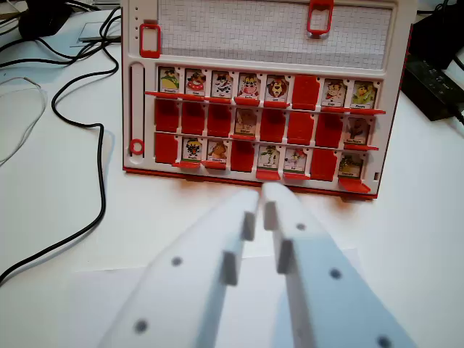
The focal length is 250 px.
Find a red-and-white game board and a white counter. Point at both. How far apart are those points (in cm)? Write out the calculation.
Red-and-white game board: at (261, 43), depth ≈ 27.2 cm
White counter: at (58, 217), depth ≈ 28.9 cm
Difference in the image plane ≈ 30.0 cm
Depth difference = 28.9 − 27.2 = 1.7 cm
Distance = √(difference in the image plane² + depth difference²) = √(30.0² + 1.7²) = 30.0 cm
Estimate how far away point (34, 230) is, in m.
0.28
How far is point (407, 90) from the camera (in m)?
0.40
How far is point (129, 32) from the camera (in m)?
0.28
